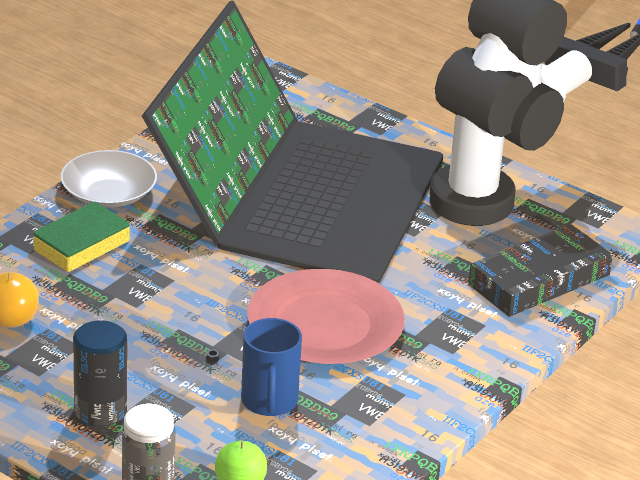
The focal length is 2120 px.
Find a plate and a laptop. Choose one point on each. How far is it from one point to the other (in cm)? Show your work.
Plate: at (332, 313), depth ≈ 284.8 cm
Laptop: at (281, 164), depth ≈ 312.8 cm
Difference in the image plane ≈ 22.3 cm
Depth difference = 312.8 − 284.8 = 28.0 cm
Distance = √(difference in the image plane² + depth difference²) = √(22.3² + 28.0²) = 35.8 cm
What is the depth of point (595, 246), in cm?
295.3
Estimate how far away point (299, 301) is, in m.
2.866
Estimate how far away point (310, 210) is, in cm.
303.1
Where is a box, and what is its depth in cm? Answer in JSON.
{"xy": [540, 270], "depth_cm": 289.9}
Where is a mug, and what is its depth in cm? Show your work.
Position in the image: (271, 366)
Opposite edges: (269, 415), (273, 318)
Size in the image = √((273 − 269)² + (415 − 318)²) = 97 px
True size ≈ 12.8 cm
Distance = focal length × true size / size in the image = 2120 × 12.8 / 97 = 279.8 cm
